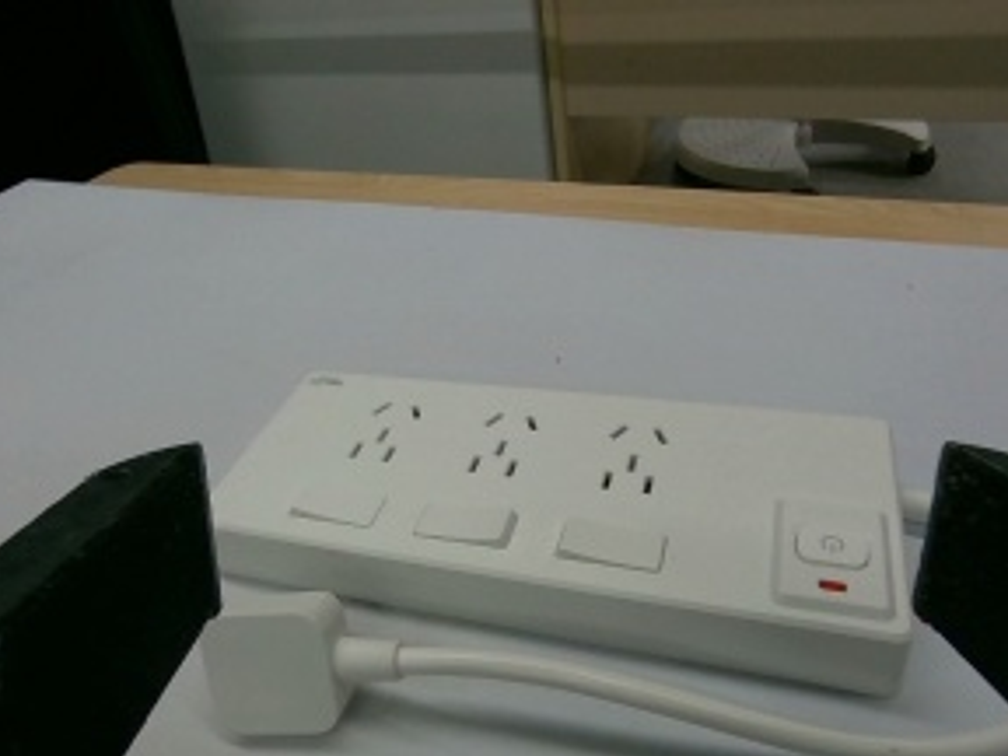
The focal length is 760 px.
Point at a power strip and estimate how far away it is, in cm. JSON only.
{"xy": [670, 530], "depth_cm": 21.7}
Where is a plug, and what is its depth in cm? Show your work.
Position in the image: (288, 666)
Edges: (204, 663), (393, 663)
Size in pixels = 393 - 204 = 189 px
Physical size ≈ 5.0 cm
Distance = focal length · physical size / size in pixels = 760 · 5.0 / 189 = 20.1 cm
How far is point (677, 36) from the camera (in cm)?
132.9
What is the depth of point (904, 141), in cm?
176.9
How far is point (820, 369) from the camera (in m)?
0.302
